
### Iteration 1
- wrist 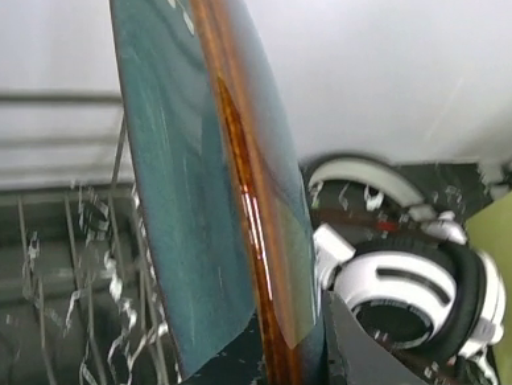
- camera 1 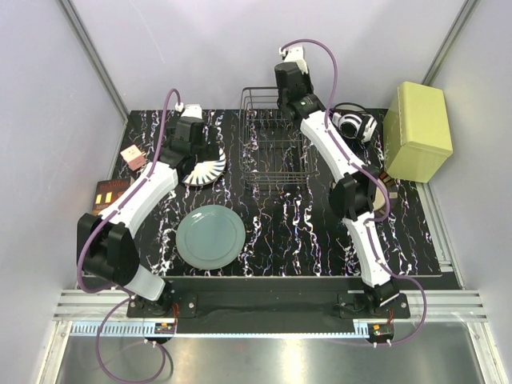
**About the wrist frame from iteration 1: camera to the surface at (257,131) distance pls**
9.6 cm

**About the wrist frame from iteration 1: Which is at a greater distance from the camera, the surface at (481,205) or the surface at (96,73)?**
the surface at (481,205)


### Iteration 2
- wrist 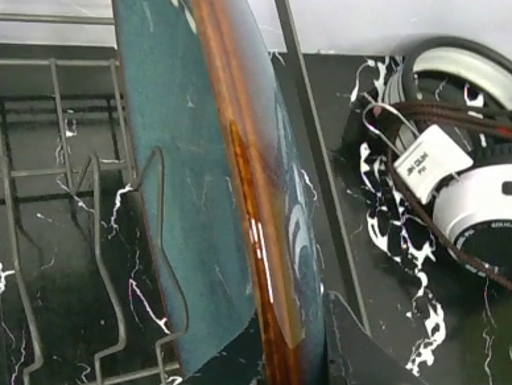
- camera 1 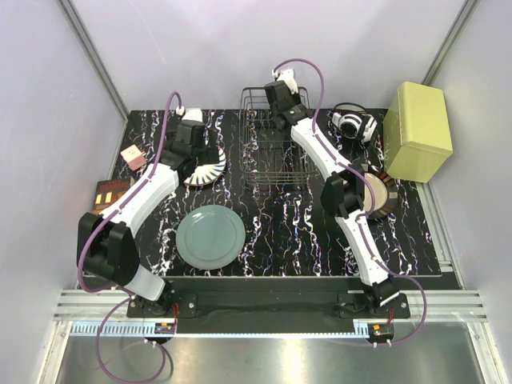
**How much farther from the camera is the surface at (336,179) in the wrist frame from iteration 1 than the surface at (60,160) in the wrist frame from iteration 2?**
19.3 cm

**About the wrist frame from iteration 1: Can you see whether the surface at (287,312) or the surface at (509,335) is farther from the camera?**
the surface at (509,335)

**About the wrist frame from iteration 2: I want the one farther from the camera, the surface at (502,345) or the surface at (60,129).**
the surface at (502,345)

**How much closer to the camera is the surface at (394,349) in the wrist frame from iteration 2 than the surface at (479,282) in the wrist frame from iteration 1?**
4.9 cm

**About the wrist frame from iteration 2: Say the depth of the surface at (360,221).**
34.8 cm

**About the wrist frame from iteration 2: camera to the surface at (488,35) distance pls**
39.1 cm

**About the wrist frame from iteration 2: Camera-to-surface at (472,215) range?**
30.2 cm

